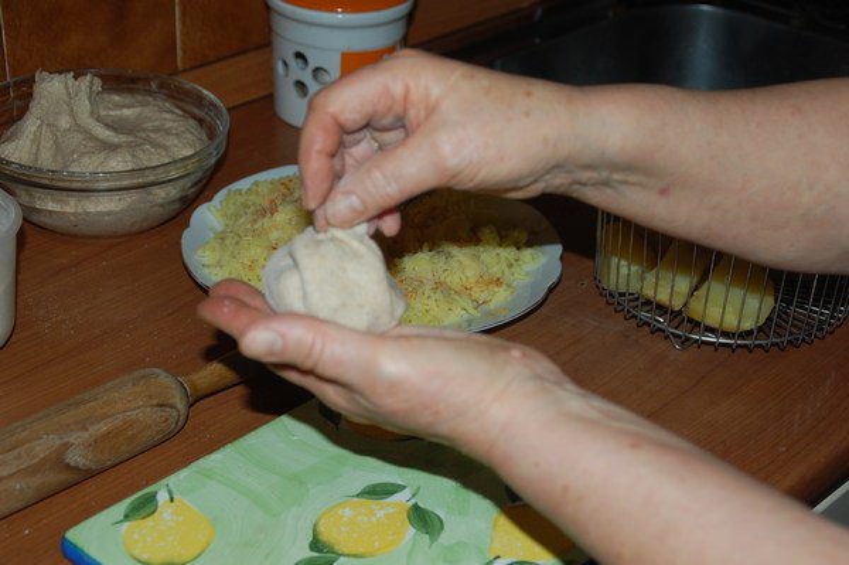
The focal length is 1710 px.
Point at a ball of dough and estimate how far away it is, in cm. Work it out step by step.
Pixel: (334, 279)
Edges: (269, 261), (405, 299)
Size in pixels = √((405 − 269)² + (299 − 261)²) = 141 px
Physical size ≈ 7.4 cm
Depth = focal length × physical size / size in pixels = 1710 × 7.4 / 141 = 89.7 cm
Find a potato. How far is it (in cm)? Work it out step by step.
Pixel: (733, 296)
Edges: (685, 313), (771, 282)
Size in pixels = √((771 − 685)² + (313 − 282)²) = 91 px
Physical size ≈ 5.7 cm
Depth = focal length × physical size / size in pixels = 1710 × 5.7 / 91 = 107.1 cm
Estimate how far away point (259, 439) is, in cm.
97.4
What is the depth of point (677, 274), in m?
1.083
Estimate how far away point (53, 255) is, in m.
1.138
